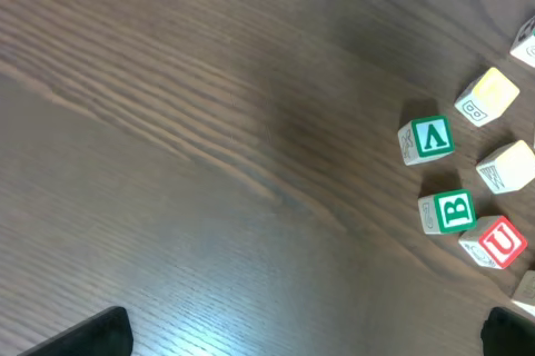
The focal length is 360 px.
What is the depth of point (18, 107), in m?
0.283
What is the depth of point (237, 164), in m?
0.293
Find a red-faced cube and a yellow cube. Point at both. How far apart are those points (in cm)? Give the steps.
Red-faced cube: pixel (493, 243), depth ≈ 27.2 cm
Yellow cube: pixel (485, 99), depth ≈ 28.3 cm
Offset across the image ≈ 11.2 cm
Depth offset = 28.3 - 27.2 = 1.1 cm
Straight-line distance = √(offset across the image² + depth offset²) = √(11.2² + 1.1²) = 11.3 cm
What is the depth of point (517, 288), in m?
0.300
